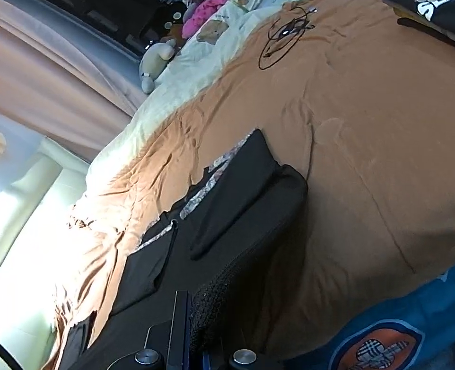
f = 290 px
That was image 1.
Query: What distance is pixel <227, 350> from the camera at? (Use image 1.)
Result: 3.2 inches
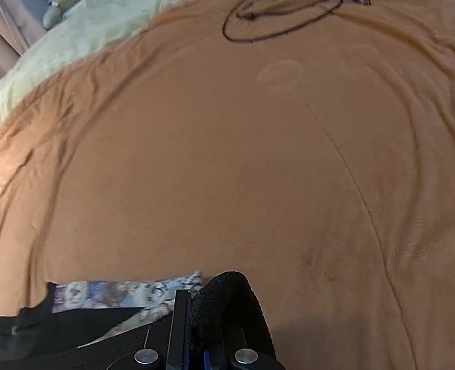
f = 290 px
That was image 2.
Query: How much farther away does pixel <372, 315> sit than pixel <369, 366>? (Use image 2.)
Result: 0.9 inches
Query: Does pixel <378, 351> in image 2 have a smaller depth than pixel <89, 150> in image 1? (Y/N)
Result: Y
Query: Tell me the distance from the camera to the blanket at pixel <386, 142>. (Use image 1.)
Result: 10.9 inches
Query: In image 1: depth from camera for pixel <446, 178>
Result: 7.6 inches
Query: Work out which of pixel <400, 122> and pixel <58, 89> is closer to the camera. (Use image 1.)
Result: pixel <400, 122>
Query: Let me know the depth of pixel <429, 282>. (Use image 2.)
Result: 6.3 inches
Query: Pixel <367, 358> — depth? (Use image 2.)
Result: 5.8 inches
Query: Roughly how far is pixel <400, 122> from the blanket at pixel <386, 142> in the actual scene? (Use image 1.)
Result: 1.2 inches
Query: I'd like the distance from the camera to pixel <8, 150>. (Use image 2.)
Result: 25.4 inches
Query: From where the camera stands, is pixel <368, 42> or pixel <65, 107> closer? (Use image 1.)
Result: pixel <368, 42>
